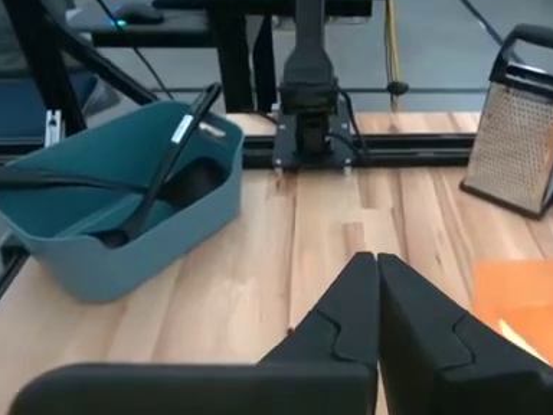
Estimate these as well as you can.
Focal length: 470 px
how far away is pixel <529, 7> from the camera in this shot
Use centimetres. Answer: About 403.5 centimetres
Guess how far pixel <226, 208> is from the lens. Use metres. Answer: About 0.629 metres
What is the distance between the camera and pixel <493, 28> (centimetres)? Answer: About 368.5 centimetres
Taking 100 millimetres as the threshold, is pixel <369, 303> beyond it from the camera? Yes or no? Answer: No
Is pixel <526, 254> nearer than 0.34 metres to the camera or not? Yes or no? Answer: No
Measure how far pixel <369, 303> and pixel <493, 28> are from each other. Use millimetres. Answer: About 4317 millimetres
